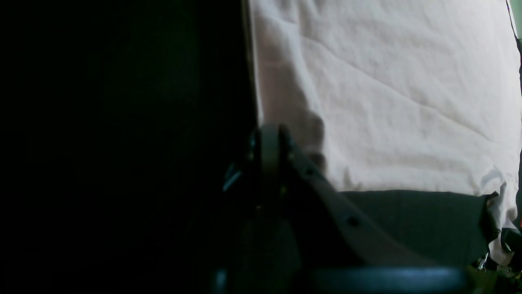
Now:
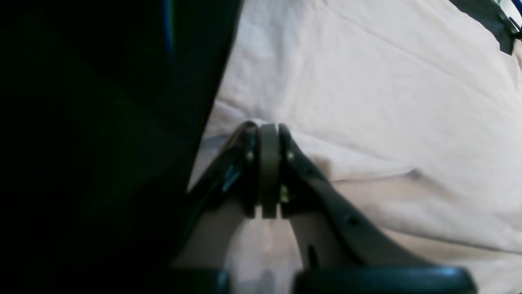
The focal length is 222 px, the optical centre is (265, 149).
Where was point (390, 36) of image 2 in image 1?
out of view
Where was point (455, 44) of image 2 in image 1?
out of view
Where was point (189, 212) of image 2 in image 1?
on the gripper
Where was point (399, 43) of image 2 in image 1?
out of view
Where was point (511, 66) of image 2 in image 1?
out of view
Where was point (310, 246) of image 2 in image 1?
on the gripper
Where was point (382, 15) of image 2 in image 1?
out of view
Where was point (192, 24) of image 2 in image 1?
out of view
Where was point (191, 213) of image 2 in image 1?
on the gripper
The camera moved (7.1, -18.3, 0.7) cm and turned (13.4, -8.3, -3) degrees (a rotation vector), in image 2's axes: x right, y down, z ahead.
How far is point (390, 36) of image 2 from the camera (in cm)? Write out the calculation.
Match in image 1: out of view, so can't triangulate
Estimated depth ≈ 22.4 cm
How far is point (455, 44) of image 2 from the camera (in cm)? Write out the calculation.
Match in image 1: out of view, so can't triangulate
Estimated depth ≈ 26.3 cm
